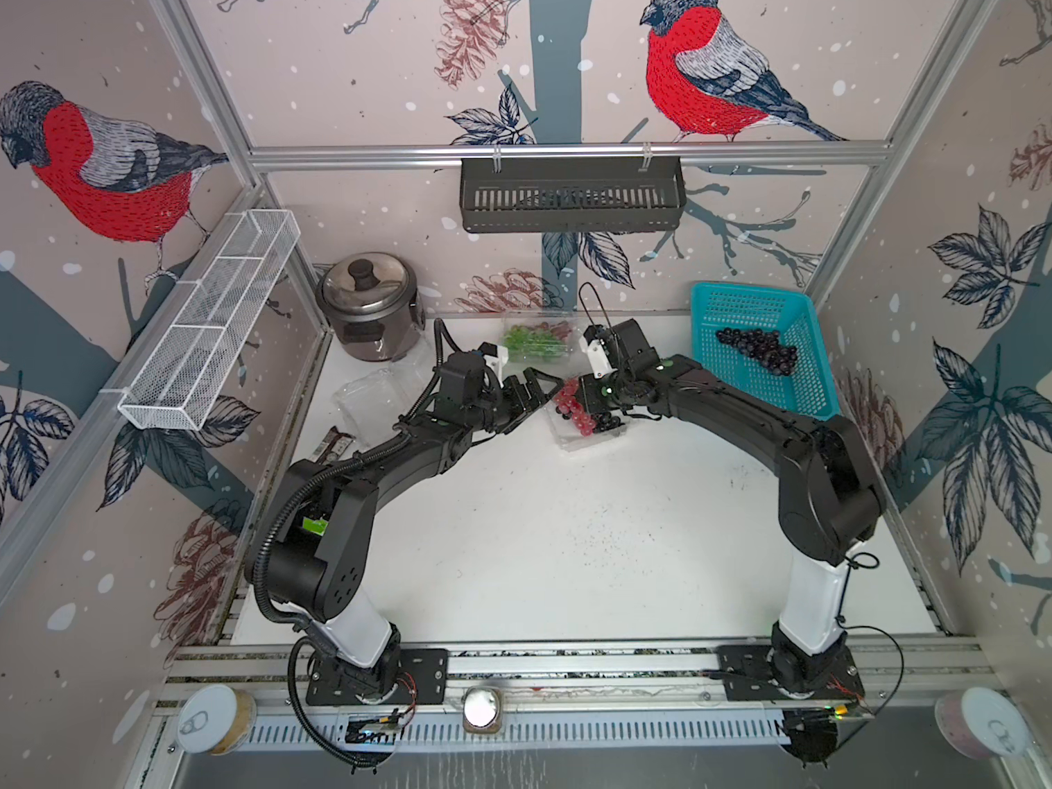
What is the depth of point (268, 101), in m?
0.896
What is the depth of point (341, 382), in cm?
110.8
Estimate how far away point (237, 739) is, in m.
0.690
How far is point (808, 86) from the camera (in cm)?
88.3
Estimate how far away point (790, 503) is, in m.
0.521
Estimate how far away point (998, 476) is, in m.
0.717
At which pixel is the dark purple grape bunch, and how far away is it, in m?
(766, 346), 1.117 m
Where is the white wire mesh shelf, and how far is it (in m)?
(173, 380), 0.721 m
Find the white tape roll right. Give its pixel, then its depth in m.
(977, 722), 0.665 m
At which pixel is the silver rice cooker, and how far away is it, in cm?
(372, 304), 101.8 cm
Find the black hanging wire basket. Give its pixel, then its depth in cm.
(521, 197), 108.3 cm
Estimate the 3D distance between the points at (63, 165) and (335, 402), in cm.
58.7
